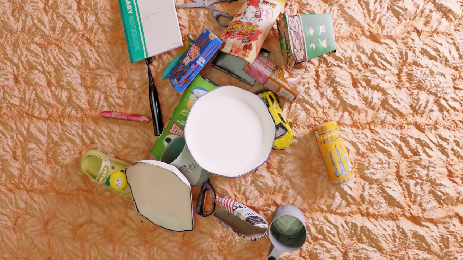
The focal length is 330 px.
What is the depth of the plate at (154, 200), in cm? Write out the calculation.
Edges: (159, 161), (159, 226)
True size ~ 15.6 cm
Size in the image = 226 - 161 = 65 px
Depth = focal length * true size / size in the image = 330 * 15.6 / 65 = 79.2 cm
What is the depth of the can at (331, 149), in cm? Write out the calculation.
Edges: (323, 123), (344, 184)
True size ~ 15.1 cm
Size in the image = sqrt((344 - 323)**2 + (184 - 123)**2) = 65 px
Depth = focal length * true size / size in the image = 330 * 15.1 / 65 = 76.7 cm
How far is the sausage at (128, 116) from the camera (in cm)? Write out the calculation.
Edges: (99, 113), (150, 119)
True size ~ 13.7 cm
Size in the image = sqrt((150 - 99)**2 + (119 - 113)**2) = 51 px
Depth = focal length * true size / size in the image = 330 * 13.7 / 51 = 88.6 cm
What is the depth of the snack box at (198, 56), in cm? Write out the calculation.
Edges: (214, 35), (172, 86)
True size ~ 16.2 cm
Size in the image = sqrt((214 - 172)**2 + (86 - 35)**2) = 66 px
Depth = focal length * true size / size in the image = 330 * 16.2 / 66 = 81.0 cm
